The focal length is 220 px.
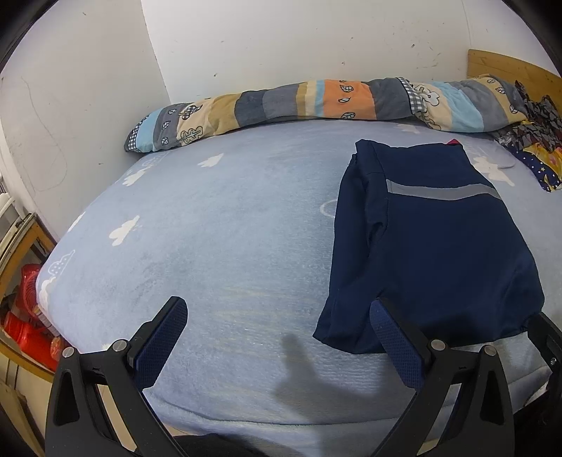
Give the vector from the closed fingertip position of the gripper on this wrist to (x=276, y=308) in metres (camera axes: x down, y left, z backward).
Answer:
(0.038, 0.002, -0.083)

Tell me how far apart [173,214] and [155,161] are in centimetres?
54.5

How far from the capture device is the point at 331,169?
0.394 metres

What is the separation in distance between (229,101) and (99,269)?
27.81 inches

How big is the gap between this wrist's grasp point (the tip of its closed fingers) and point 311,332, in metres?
0.086

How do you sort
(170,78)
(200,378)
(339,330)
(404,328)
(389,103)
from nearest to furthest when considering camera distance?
(404,328) → (339,330) → (200,378) → (389,103) → (170,78)

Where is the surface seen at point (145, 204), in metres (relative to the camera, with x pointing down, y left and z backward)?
(-0.081, 0.337, -0.470)

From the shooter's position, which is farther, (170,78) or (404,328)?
(170,78)

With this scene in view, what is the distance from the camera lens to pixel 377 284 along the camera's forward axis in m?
0.159

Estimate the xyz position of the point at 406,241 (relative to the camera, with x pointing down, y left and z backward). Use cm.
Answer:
(0.5, -12.4, -18.7)

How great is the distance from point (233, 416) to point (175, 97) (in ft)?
5.230

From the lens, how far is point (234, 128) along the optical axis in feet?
2.420

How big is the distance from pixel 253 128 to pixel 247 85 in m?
0.584

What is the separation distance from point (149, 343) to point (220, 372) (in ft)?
0.455

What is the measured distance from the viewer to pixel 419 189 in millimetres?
231

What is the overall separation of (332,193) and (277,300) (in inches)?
7.70

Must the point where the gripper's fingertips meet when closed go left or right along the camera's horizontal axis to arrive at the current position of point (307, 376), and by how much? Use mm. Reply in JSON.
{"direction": "right", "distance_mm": 24}

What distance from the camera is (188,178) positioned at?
51.2 centimetres

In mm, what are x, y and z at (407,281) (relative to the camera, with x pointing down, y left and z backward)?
(38, -111, -161)

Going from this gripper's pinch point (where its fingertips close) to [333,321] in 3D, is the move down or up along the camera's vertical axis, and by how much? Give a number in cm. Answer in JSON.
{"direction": "down", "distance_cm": 2.7}

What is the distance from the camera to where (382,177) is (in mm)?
251

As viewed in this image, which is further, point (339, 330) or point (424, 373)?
point (339, 330)

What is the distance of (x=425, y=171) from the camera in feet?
0.831

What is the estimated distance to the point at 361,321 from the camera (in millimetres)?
141

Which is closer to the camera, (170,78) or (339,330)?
(339,330)

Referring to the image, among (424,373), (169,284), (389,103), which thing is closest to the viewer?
(424,373)

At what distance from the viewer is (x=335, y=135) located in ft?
1.758
